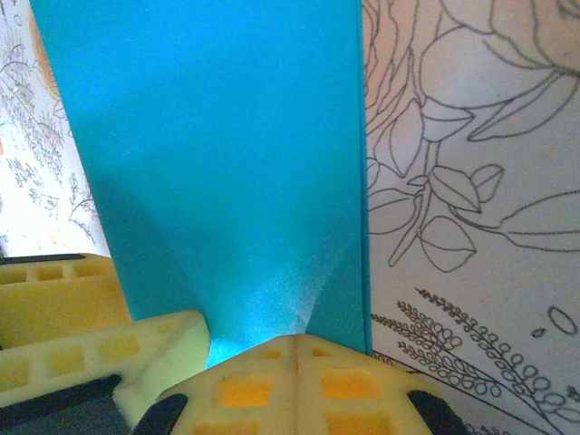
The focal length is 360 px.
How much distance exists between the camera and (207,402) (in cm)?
6.1

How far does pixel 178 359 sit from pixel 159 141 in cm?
5.9

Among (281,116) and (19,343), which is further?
(19,343)

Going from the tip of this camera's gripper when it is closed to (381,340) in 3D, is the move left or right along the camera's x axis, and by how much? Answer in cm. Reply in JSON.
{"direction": "right", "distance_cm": 1.8}

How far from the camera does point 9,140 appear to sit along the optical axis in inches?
9.77

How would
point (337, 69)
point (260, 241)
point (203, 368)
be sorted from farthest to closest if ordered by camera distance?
point (203, 368), point (260, 241), point (337, 69)

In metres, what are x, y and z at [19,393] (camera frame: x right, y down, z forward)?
(-0.056, 0.036, 0.072)

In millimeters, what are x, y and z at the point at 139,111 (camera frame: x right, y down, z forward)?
(-41, -28, 93)

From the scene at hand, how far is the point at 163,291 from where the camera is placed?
0.119 m

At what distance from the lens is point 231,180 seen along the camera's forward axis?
86mm

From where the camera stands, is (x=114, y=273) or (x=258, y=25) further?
(x=114, y=273)

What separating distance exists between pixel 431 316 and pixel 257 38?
0.206 feet

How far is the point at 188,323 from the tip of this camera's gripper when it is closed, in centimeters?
3.5

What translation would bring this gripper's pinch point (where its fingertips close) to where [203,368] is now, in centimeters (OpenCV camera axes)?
(-3.0, 1.2, 1.9)

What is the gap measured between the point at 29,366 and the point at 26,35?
0.160m

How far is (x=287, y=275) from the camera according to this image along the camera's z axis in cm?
8.6

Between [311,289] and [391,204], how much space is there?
0.098ft

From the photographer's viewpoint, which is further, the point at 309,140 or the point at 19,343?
the point at 19,343

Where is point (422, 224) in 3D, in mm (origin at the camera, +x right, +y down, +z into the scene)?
(23, 1, 61)

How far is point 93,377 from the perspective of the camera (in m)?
0.079

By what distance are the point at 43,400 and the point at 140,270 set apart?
5.2 cm

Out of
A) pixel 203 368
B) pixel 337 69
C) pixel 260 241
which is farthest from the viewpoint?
pixel 203 368

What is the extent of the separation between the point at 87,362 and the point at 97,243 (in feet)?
0.374

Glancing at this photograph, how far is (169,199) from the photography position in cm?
10.1

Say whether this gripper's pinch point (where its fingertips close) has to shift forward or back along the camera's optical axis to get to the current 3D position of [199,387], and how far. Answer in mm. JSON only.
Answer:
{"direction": "back", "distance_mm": 28}

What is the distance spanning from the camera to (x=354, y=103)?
0.207 ft

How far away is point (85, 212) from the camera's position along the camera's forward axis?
18.0cm
